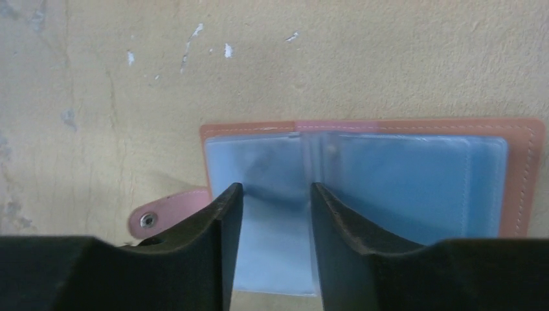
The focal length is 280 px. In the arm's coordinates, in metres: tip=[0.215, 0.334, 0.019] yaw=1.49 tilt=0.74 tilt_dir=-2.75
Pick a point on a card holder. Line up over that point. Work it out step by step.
Card holder: pixel (414, 188)
Spot straight below the gripper: (283, 183)
Error right in the picture: about 0.067 m
Error up in the picture: about 0.005 m
Picture right, in the arm's axes = (cos(yaw), sin(yaw)) = (cos(1.49), sin(1.49)) = (0.081, 0.997)
Picture up, in the arm's axes = (-sin(yaw), cos(yaw)) = (-0.997, 0.081)
Move = error right * picture right + error up * picture up = 0.067 * (0.081, 0.997) + 0.005 * (-0.997, 0.081) = (0.000, 0.067) m
New position = tip + move = (0.215, 0.334) + (0.000, 0.067) = (0.215, 0.401) m
Distance to move = sqrt(0.000^2 + 0.067^2) = 0.067 m
Already lined up (within 0.02 m)? 0.067 >= 0.02, so no
